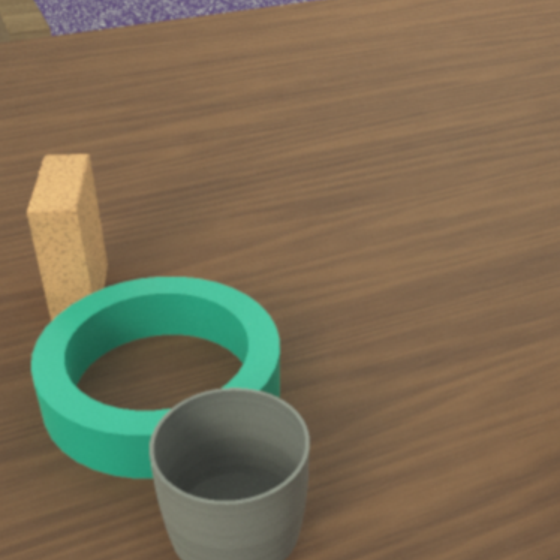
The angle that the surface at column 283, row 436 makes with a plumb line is 2 deg.
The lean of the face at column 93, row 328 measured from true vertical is 0 deg.
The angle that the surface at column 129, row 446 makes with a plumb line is 0 deg.
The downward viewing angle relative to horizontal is 35 deg.
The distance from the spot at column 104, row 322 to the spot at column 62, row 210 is 52 millimeters.
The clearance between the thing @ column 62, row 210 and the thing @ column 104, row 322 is 5 millimeters.
